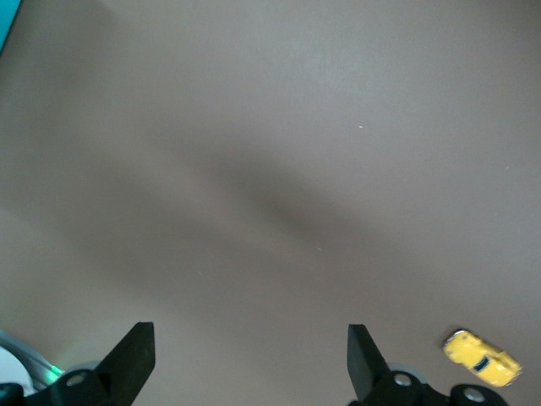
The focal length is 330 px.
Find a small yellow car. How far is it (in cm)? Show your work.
Pixel: (482, 358)
Edges: (472, 372), (490, 344)
Size in pixels = √((490 − 472)² + (372 − 344)²) = 33 px
Real size ≈ 4.7 cm
Depth = focal length × real size ÷ size in pixels = 330 × 4.7 ÷ 33 = 47.0 cm
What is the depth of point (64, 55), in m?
0.427
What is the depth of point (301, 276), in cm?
47.9
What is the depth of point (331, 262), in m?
0.468
